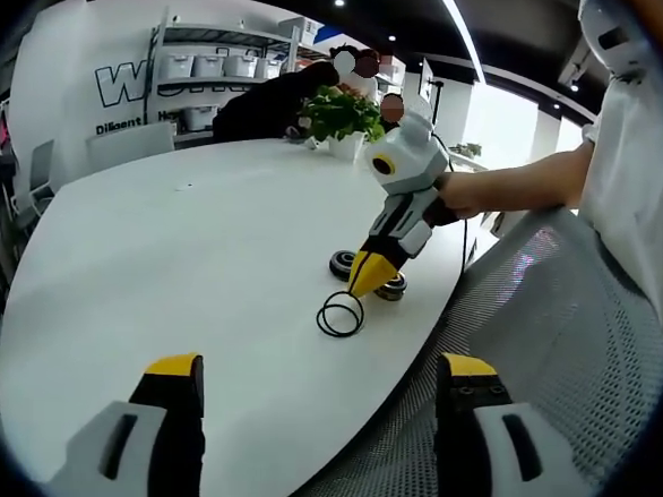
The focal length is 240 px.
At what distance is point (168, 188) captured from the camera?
1.584 ft

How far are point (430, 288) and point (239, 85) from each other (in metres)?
2.975

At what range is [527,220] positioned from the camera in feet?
0.878

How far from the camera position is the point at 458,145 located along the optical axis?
402.2 cm

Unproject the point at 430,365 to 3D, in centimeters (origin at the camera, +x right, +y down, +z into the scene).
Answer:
(10.2, 12.0, 21.0)

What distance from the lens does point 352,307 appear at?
0.258 meters

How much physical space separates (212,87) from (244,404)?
3049mm

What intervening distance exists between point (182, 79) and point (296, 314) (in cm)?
226.7

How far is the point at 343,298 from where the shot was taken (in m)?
0.268

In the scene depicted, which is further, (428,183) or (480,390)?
(428,183)

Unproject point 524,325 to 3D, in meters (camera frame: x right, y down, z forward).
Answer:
(0.174, 0.069, 0.155)

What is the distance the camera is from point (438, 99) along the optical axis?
5.809ft

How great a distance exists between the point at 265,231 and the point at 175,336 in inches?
8.67

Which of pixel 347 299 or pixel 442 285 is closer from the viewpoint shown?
pixel 347 299

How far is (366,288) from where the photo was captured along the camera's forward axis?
227 mm

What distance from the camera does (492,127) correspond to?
3.932m

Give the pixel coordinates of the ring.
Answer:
(341, 316)

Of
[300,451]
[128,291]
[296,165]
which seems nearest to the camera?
[300,451]
